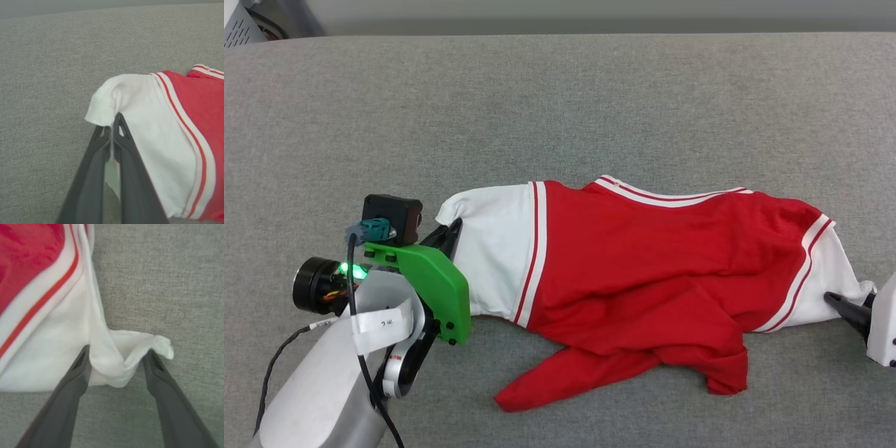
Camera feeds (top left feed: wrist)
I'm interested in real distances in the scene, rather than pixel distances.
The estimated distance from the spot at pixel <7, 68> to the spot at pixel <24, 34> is 74 millimetres.
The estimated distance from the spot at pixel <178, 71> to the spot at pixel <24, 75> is 215 millimetres.
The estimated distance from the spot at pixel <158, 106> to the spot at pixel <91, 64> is 109 millimetres.
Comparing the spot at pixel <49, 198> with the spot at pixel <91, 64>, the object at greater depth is the spot at pixel <91, 64>.
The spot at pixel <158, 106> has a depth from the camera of 168 millimetres.
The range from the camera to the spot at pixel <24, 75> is 198 millimetres.
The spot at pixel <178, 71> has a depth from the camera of 217 millimetres.
